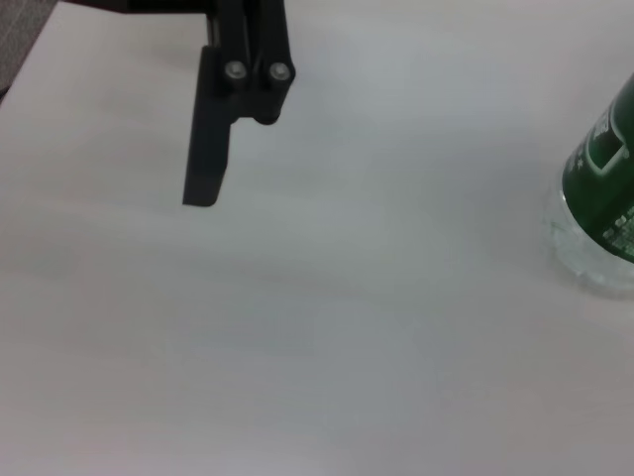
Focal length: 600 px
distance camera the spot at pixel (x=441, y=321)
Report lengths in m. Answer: The camera is 0.228 metres from the spot at pixel (x=441, y=321).
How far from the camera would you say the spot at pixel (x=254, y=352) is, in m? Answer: Looks like 0.214 metres.
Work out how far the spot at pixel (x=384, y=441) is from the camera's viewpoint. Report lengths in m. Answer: It's roughly 0.204 metres from the lens.
